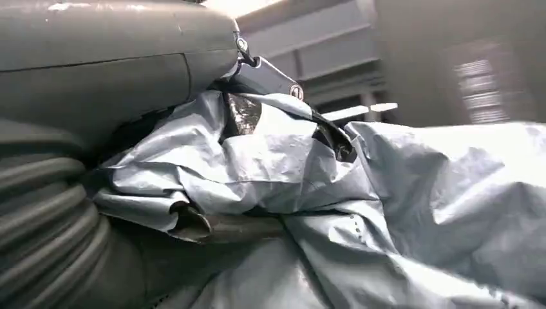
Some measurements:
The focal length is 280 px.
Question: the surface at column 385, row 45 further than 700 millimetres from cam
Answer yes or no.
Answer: No.

